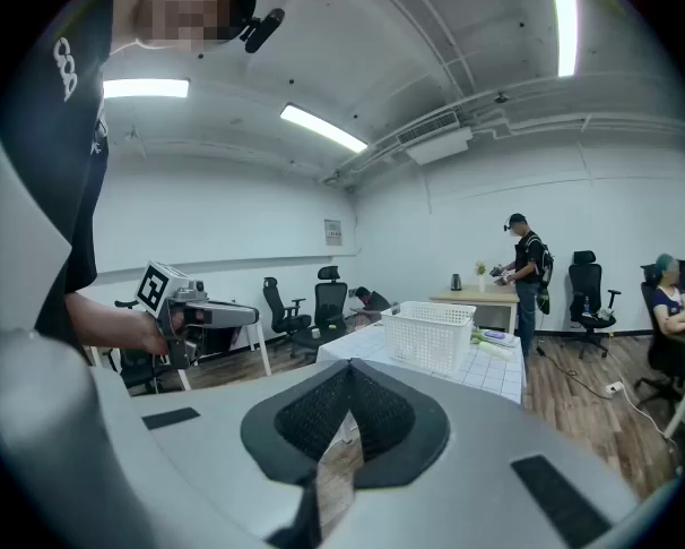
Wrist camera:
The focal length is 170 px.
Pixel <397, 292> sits 328.8 cm from the camera.
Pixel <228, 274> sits 240.8 cm from the camera.
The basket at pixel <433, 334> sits 53.9 cm from the camera.
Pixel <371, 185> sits 352.1 cm from the camera.
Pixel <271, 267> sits 285.4 cm from the camera.
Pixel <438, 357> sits 53.6 cm from the camera.
